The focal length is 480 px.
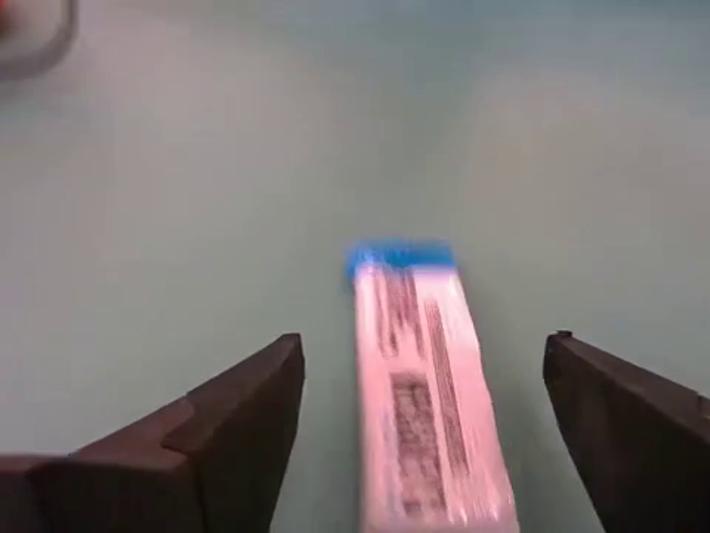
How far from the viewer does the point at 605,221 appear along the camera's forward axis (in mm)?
178

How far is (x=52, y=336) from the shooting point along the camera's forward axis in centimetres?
13.3

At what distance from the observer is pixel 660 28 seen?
1.108 ft

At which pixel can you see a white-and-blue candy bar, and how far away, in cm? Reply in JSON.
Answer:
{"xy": [423, 400], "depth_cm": 11.1}

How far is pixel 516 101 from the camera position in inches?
9.65

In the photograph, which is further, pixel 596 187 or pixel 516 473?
pixel 596 187

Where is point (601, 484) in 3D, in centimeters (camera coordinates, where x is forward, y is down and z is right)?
(8.1, 3.8, 4.3)

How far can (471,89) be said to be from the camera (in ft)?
0.829

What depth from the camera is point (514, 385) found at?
0.126m

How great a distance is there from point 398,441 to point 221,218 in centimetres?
10.3

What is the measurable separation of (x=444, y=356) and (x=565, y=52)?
0.261 m

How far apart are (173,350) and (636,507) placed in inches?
4.39

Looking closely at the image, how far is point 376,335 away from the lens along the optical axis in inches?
4.90

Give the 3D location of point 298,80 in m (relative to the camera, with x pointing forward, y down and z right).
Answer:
(0.251, -0.096, -0.029)

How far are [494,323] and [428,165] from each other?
0.277ft

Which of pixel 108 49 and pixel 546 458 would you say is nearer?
pixel 546 458

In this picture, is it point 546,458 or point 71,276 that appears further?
point 71,276

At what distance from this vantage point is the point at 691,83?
0.897 feet
